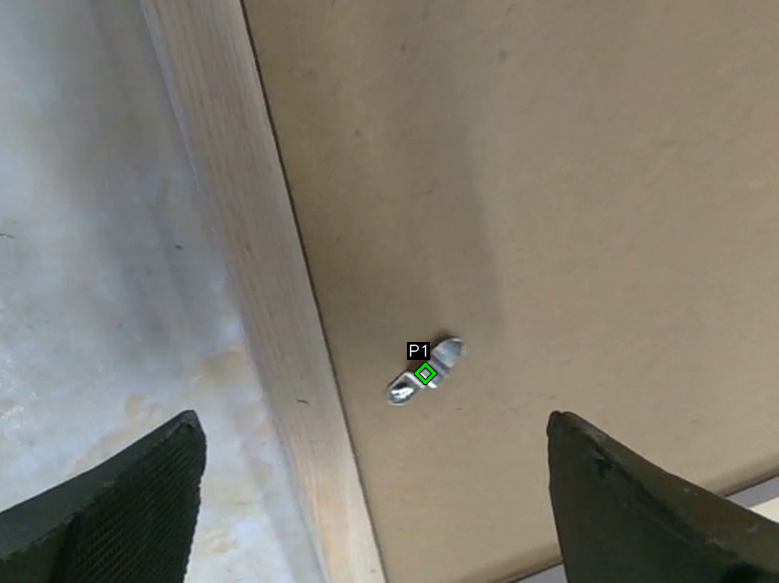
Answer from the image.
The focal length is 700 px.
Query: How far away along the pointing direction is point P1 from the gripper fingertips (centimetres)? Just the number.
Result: 3.0
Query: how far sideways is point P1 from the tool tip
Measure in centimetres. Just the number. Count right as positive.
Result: 1.3
